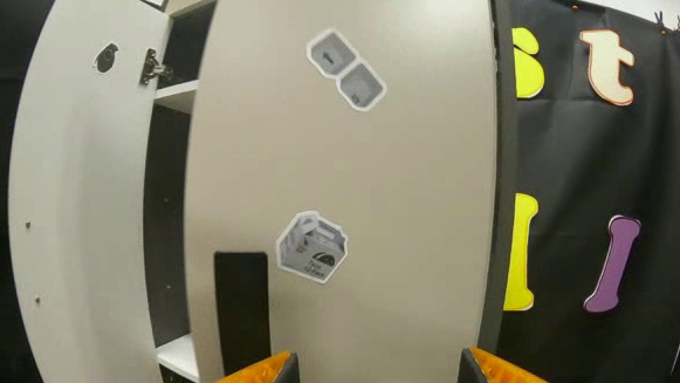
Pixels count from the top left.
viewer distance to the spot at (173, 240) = 553 mm
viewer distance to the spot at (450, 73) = 281 mm
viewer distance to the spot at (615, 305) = 668 mm
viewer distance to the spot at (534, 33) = 771 mm
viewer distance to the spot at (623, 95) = 685 mm
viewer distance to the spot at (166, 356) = 484 mm
